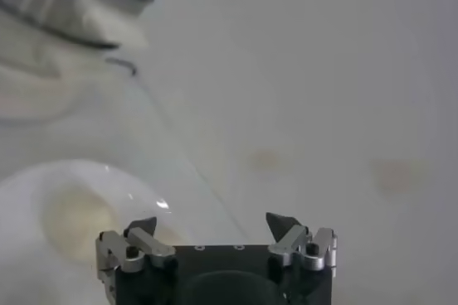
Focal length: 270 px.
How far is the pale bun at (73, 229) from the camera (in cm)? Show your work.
True size ≈ 8.6 cm
Opposite edges: (59, 250), (97, 195)
Size in pixels = √((97 − 59)² + (250 − 195)²) = 67 px
Depth = focal length × true size / size in pixels = 270 × 8.6 / 67 = 34.7 cm
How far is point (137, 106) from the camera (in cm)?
62.2
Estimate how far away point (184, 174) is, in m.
0.60
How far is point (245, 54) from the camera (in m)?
0.58
